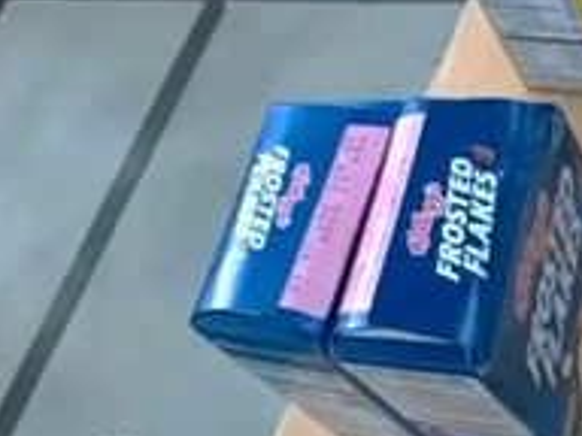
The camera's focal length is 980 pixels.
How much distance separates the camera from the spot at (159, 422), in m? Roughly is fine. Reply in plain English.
It's roughly 1.7m from the lens.
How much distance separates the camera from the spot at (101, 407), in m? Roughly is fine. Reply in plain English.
It's roughly 1.8m from the lens.
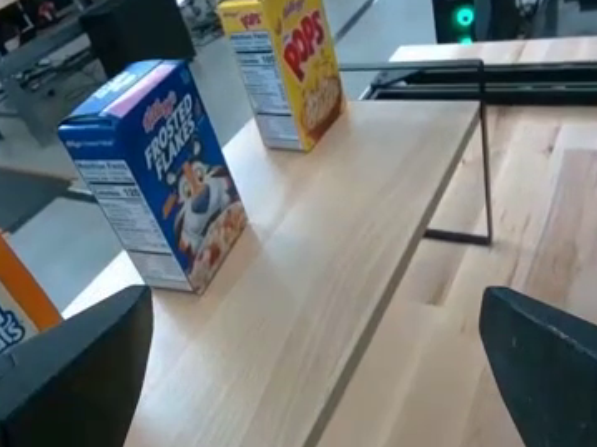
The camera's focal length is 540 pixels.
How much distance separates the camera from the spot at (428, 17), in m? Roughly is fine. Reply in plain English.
It's roughly 3.3m from the lens.
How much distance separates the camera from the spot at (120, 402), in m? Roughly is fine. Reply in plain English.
It's roughly 0.1m from the lens.
